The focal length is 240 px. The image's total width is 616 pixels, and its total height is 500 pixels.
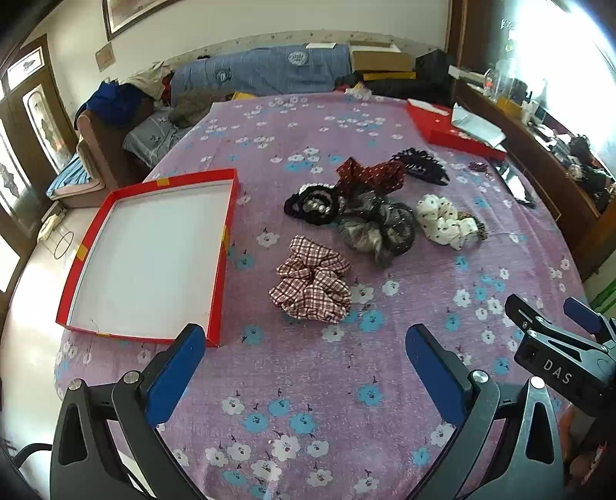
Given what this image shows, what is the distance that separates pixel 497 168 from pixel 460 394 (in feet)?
1.890

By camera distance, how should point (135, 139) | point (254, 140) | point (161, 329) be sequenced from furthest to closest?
point (135, 139)
point (254, 140)
point (161, 329)

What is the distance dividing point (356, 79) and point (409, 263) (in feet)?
4.490

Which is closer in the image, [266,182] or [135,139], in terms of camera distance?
[266,182]

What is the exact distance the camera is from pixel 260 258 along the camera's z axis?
274mm

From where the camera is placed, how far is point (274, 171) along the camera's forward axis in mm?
374

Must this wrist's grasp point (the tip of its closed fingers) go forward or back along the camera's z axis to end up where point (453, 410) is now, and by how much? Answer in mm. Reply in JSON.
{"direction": "back", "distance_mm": 72}

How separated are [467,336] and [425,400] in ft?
0.285

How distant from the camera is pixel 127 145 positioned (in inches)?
47.06

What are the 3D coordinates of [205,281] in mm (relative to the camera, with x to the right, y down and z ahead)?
(-115, 28, 252)

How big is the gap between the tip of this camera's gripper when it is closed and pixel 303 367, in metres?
0.098

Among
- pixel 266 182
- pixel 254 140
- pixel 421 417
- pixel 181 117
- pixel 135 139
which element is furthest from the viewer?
pixel 181 117

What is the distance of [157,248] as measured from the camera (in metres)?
0.279

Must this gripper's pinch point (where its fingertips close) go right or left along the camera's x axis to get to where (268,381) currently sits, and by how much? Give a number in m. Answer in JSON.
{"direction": "left", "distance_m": 0.034}

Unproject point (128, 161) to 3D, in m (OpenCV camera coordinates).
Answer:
(-1.372, -0.740, 1.334)

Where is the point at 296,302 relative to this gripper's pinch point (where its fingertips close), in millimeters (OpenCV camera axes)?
(-9, 6, 80)

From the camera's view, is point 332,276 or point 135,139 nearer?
point 332,276

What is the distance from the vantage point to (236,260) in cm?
27.4

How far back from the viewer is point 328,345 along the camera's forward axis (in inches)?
8.42

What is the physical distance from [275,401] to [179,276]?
0.179 m

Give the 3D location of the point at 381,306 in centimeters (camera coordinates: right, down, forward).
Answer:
(7.8, 5.1, 23.5)

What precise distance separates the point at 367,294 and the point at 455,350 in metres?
0.118

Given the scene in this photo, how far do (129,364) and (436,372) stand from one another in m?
0.286

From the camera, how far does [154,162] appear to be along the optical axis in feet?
4.169

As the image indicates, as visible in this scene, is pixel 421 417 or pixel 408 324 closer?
pixel 421 417

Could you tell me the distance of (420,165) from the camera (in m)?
0.343

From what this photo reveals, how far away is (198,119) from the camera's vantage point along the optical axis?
1.330 metres
